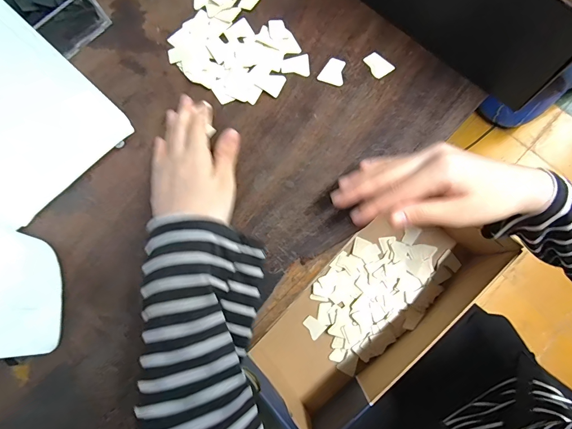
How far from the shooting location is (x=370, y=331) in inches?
18.25

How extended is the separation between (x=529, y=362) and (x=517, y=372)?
0.05 m

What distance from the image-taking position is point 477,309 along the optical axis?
0.50m

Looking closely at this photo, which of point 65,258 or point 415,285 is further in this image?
point 415,285

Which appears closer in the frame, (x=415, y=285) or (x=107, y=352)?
(x=107, y=352)

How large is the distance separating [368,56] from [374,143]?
0.10 meters

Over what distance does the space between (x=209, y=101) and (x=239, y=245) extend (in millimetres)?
163

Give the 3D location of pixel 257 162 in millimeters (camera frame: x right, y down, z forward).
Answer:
(-27, -52, 350)

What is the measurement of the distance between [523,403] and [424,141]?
33.0 cm

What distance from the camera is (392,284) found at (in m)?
0.47

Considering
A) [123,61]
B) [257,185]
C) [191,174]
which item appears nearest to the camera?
[191,174]

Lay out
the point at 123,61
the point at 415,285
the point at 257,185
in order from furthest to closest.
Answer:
the point at 415,285 > the point at 123,61 > the point at 257,185

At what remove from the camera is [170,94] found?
0.38m

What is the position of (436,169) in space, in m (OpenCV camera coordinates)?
(0.115, -0.034, 0.255)

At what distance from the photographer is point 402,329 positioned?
0.45m

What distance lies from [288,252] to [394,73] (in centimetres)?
22.0

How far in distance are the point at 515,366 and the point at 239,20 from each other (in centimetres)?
54.4

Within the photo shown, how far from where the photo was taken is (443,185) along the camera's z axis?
255 millimetres

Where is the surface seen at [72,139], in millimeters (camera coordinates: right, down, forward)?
(-197, -70, 344)

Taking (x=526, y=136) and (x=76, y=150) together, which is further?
(x=526, y=136)

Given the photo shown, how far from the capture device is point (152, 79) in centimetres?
38.8

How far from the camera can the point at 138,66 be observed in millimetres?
393

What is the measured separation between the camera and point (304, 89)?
1.208ft
